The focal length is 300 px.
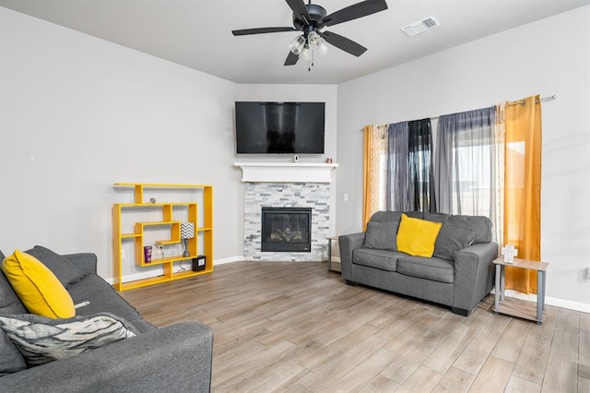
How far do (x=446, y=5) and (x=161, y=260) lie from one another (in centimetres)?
434

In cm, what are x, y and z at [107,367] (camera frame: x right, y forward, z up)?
(-57, 93, -52)

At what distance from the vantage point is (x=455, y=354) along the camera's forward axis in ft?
7.23

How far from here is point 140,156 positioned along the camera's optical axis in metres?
4.05

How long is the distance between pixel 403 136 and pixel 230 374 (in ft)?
11.8

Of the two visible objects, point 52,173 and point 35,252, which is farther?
point 52,173

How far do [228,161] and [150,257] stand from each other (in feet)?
6.20

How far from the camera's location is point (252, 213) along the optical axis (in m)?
5.11

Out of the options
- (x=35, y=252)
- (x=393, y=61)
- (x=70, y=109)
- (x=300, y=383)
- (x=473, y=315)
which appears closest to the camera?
(x=300, y=383)

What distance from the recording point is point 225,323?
8.85ft

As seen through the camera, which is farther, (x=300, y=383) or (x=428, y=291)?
(x=428, y=291)

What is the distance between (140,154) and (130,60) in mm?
1213

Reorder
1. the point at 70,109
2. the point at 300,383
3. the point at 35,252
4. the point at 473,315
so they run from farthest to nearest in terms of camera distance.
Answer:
the point at 70,109 → the point at 473,315 → the point at 35,252 → the point at 300,383

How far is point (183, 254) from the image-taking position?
4.34 metres

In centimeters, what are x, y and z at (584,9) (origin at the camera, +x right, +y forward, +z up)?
(282, 296, 182)

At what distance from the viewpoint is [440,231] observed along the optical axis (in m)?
3.49

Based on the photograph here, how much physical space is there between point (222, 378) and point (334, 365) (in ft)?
2.41

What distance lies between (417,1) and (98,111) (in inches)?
146

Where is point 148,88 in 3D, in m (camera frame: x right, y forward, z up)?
(-1.98, 4.12, 1.47)

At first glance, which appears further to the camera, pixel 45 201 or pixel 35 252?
pixel 45 201

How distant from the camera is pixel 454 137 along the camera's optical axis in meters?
3.76

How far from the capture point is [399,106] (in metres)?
4.40

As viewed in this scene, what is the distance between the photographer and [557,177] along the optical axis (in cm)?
310
